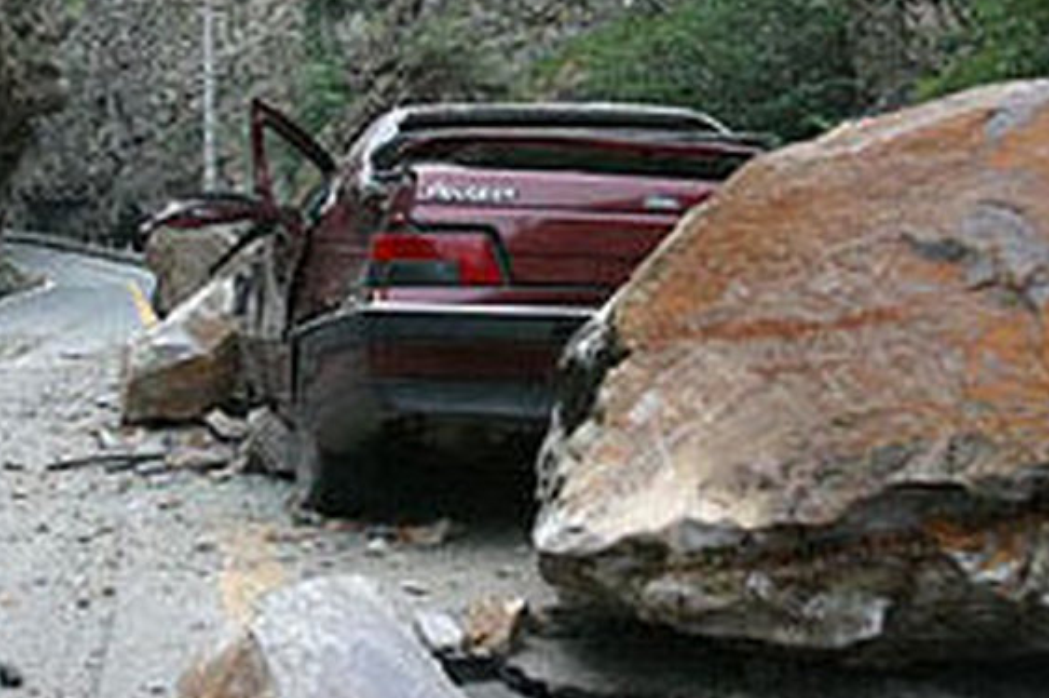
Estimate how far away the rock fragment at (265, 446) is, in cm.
638.3
